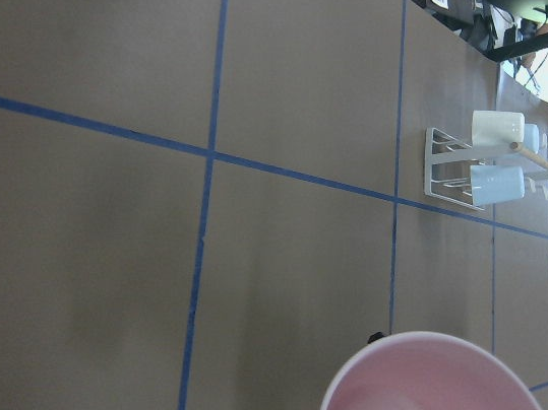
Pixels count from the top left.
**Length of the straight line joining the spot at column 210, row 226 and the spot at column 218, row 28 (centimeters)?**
24.5 cm.

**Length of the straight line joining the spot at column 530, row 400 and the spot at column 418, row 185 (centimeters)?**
66.5 cm.

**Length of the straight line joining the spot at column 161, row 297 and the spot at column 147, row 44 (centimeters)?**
27.7 cm.

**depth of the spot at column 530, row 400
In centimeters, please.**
25.1 cm.

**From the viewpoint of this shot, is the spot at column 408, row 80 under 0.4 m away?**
No.

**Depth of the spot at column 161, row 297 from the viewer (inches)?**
20.3 in.

